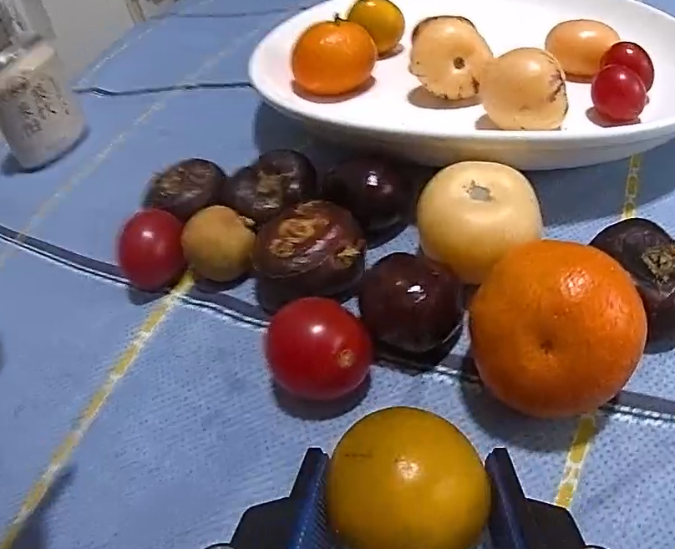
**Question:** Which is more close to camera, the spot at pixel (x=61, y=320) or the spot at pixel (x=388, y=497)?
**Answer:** the spot at pixel (x=388, y=497)

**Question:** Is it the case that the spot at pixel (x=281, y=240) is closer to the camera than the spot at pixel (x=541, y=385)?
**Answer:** nope

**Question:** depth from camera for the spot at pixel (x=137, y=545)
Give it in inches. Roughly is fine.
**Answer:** 5 in

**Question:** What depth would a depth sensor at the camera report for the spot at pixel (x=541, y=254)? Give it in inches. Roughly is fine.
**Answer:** 5 in

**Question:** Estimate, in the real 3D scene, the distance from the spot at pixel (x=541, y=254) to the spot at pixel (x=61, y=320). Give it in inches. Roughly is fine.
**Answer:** 8 in

